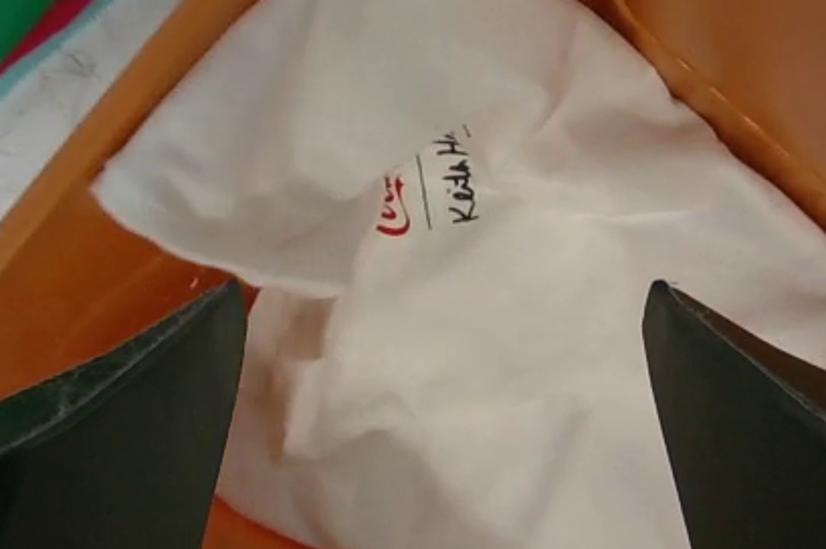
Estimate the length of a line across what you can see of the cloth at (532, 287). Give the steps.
Real size ≈ 23.5 cm
Edges: (305, 542), (690, 112)
Size in pixels = √((690 − 305)² + (542 − 112)²) = 577 px
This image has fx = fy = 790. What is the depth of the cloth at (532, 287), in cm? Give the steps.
Distance = focal length × real size ÷ size in pixels = 790 × 23.5 ÷ 577 = 32.2 cm
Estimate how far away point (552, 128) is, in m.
0.288
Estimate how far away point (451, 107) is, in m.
0.242
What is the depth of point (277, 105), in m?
0.215
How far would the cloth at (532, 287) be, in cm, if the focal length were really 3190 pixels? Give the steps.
Distance = focal length × real size ÷ size in pixels = 3190 × 23.5 ÷ 577 = 129.9 cm
